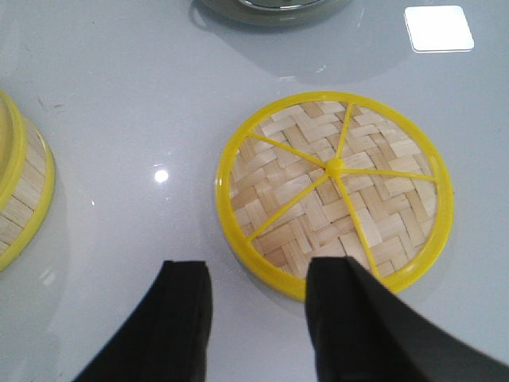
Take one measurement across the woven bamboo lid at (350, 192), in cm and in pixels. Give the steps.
Physical size ~ 21.9 cm
Opposite edges: (217, 203), (450, 184)
Size in pixels = sqrt((450 - 217)**2 + (203 - 184)**2) = 234 px
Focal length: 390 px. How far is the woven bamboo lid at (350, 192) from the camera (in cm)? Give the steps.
Distance from the camera = focal length * physical size / size in pixels = 390 * 21.9 / 234 = 36.5 cm
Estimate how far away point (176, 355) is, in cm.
7.2
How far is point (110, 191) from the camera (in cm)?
39.9
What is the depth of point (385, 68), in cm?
46.6
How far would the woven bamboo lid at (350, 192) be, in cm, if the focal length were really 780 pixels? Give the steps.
Distance from the camera = focal length * physical size / size in pixels = 780 * 21.9 / 234 = 73.0 cm
